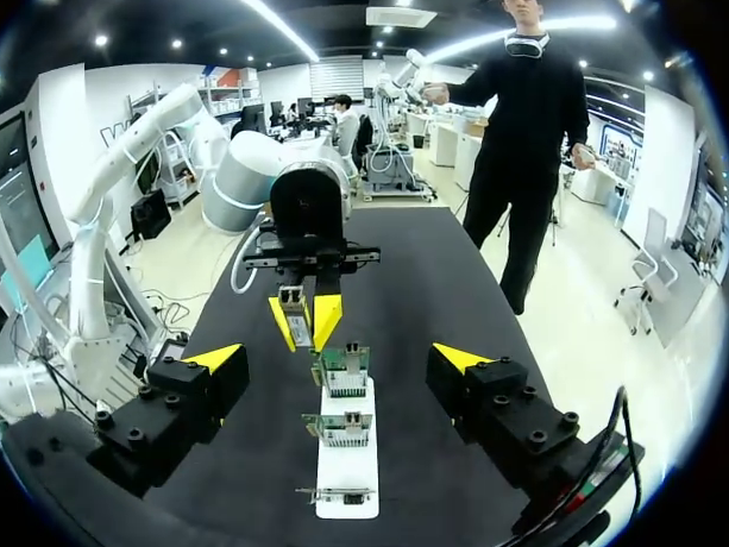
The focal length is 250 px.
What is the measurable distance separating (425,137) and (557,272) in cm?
402.4

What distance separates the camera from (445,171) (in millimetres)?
3520

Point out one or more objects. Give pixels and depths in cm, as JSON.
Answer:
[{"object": "cards", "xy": [343, 366], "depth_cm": 27.9}, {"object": "held module", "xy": [291, 318], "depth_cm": 14.6}]

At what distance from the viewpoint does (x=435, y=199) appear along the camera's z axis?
107.70 inches

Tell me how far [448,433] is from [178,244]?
2888 mm

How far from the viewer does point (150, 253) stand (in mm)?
2063

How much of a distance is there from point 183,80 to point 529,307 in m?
6.199

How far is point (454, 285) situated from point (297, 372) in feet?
1.213

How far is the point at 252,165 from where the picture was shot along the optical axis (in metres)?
0.314

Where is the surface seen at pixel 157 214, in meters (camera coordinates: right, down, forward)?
(-2.658, -0.734, 2.370)

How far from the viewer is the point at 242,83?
14.802ft

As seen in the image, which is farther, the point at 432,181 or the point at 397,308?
the point at 432,181

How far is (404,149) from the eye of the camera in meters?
2.530

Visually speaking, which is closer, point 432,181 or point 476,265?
point 476,265

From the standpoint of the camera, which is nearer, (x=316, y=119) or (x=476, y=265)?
(x=476, y=265)

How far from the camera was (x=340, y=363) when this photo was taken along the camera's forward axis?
10.82 inches

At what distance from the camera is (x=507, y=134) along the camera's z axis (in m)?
0.774

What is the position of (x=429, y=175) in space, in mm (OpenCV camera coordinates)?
(964, -1403, 3361)
